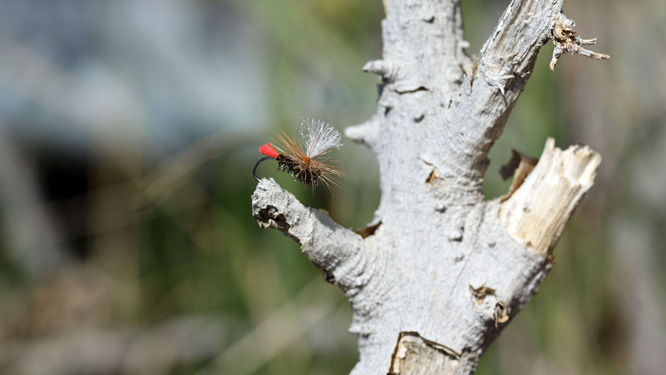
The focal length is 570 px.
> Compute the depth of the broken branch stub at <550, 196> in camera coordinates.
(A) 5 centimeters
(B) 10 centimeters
(B) 10 centimeters
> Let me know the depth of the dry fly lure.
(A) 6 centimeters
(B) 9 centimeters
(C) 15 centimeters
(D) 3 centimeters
(B) 9 centimeters
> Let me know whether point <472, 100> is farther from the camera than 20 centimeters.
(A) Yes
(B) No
(B) No
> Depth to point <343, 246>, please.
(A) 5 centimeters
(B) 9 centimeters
(B) 9 centimeters
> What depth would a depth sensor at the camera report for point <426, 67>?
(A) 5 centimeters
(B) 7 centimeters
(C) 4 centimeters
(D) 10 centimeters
(D) 10 centimeters
